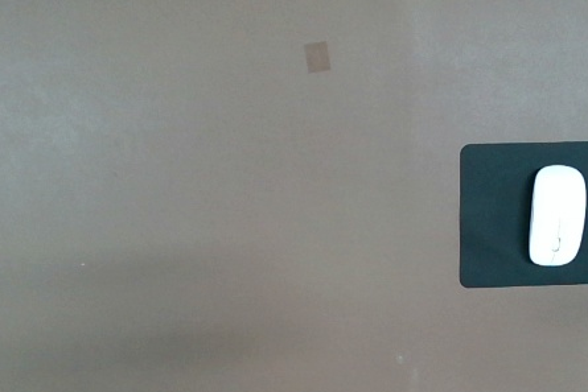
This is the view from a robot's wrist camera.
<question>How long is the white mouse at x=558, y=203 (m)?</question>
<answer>about 0.111 m</answer>
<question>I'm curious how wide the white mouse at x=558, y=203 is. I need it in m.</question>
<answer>about 0.060 m</answer>
